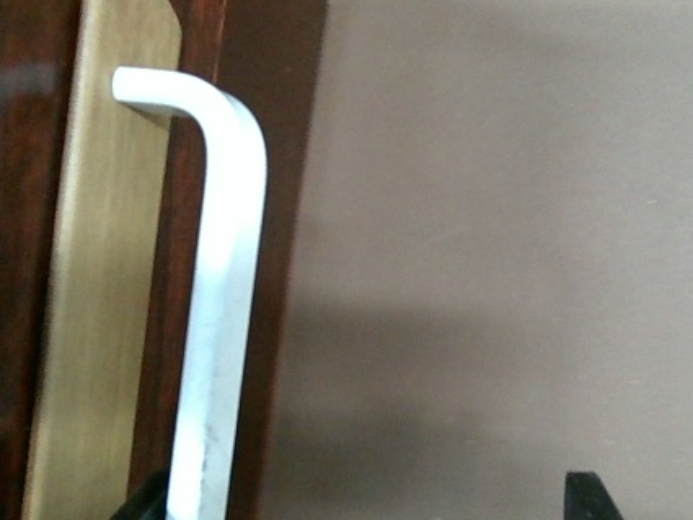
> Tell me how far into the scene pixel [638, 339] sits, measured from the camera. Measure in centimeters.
about 23.6 centimeters
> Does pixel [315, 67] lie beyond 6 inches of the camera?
yes
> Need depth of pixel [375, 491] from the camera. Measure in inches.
about 10.9 inches
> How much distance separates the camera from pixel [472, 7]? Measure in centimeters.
about 26.5 centimeters
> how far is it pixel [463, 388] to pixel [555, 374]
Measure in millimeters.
about 39 millimeters
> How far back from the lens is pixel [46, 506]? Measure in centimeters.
about 14.8 centimeters
